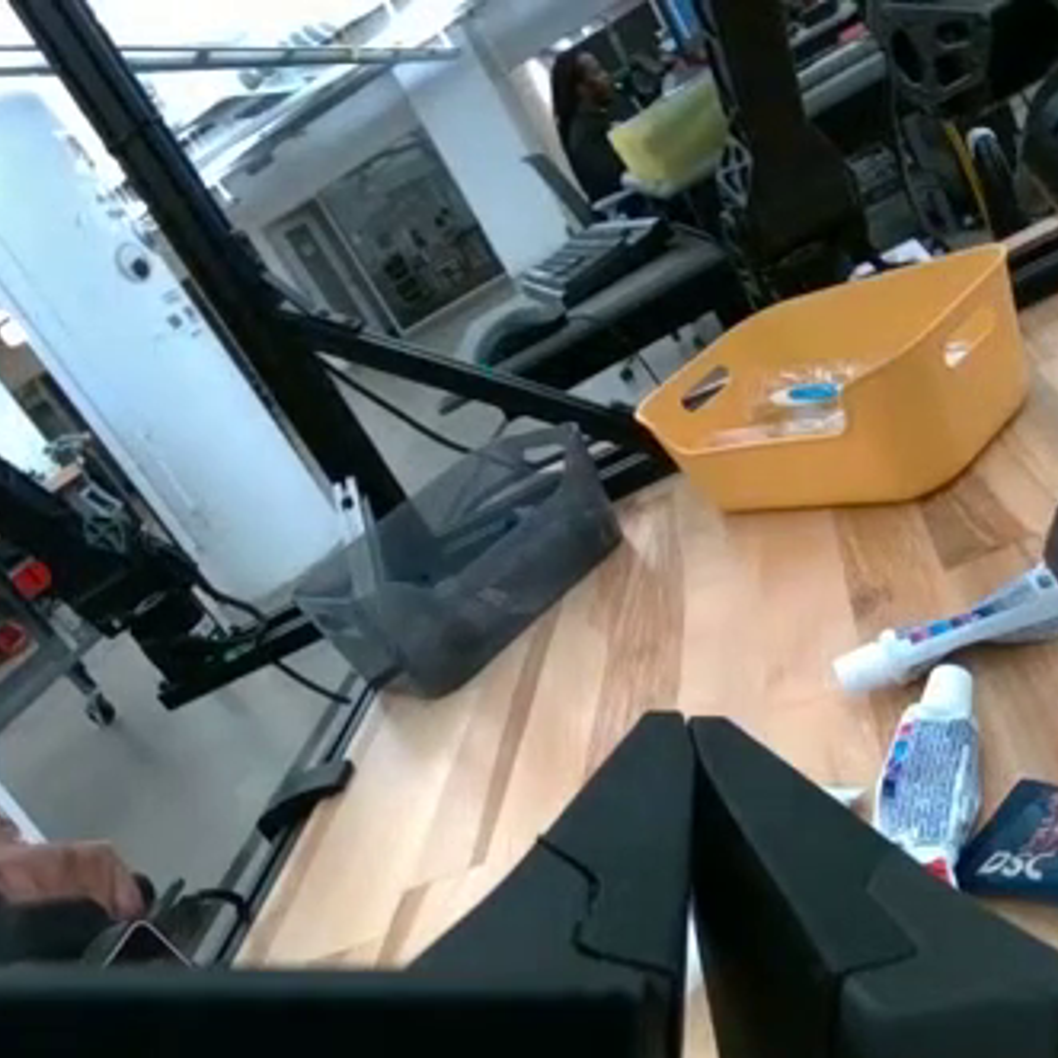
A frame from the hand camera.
If the frame stays fixed, which way must the picture move to put the orange bin at (912, 394) in the centre, right or left?
Answer:
left
If the orange bin at (912, 394) swapped spots with whatever lies at the centre of the frame, would the centre item head left or right?
Answer:
right
